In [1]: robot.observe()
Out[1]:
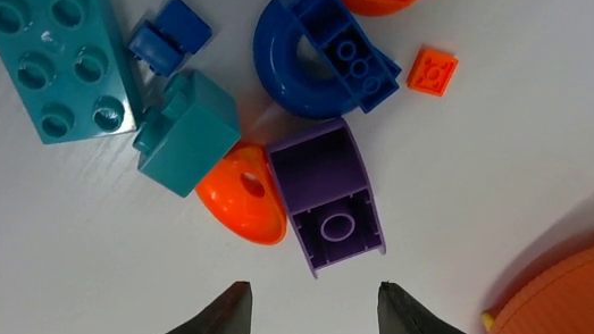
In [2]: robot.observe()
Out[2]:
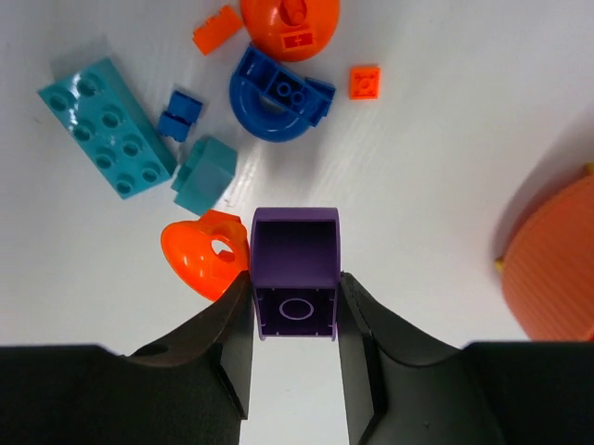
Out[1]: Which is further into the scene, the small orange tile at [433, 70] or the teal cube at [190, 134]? the small orange tile
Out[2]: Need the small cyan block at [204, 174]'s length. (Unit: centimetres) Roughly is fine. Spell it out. four centimetres
